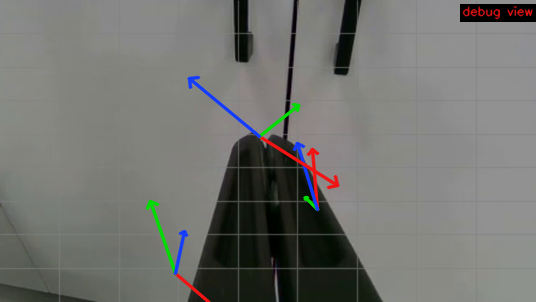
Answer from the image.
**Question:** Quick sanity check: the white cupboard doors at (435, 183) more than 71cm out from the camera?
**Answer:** Nope.

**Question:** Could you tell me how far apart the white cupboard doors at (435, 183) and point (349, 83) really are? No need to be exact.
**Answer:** About 13cm.

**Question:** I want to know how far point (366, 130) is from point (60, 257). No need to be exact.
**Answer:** About 49cm.

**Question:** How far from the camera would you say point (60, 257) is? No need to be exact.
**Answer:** About 57cm.

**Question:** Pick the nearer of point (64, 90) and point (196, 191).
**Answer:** Point (64, 90).

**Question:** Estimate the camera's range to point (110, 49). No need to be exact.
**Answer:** About 34cm.

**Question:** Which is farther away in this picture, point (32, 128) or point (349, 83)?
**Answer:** Point (32, 128).

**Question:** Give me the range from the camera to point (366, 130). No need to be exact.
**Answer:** About 35cm.

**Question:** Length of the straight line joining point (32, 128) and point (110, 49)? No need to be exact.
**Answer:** About 16cm.

